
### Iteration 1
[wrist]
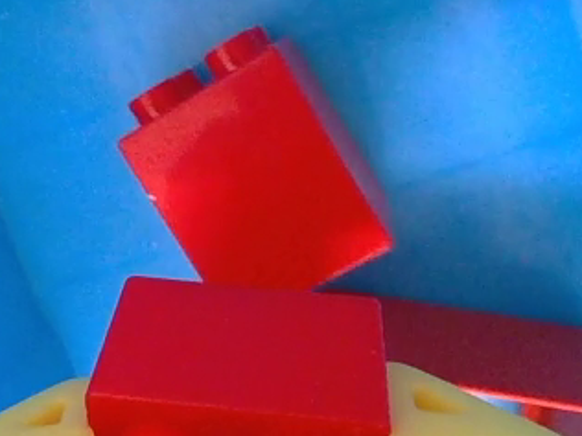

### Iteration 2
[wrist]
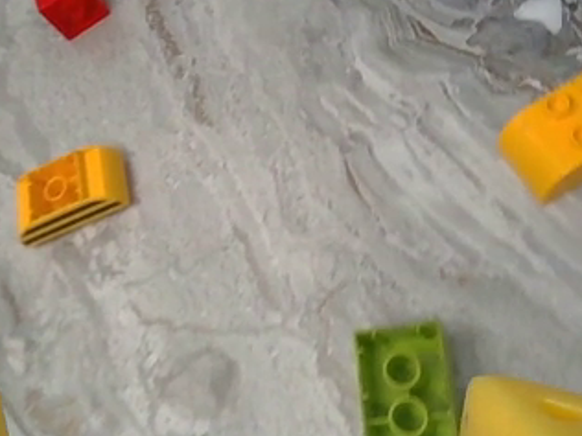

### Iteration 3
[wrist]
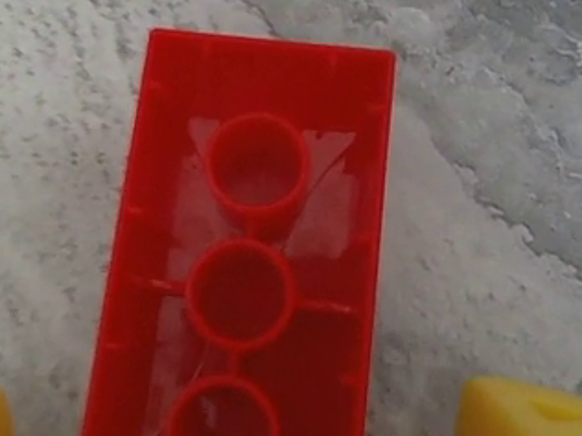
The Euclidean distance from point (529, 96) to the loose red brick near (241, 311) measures two inches.
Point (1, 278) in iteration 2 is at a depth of fifteen inches.
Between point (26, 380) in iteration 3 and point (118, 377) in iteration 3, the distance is one inch.
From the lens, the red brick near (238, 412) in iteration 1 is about three inches away.
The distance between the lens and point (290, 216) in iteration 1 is five inches.
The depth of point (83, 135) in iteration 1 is six inches.
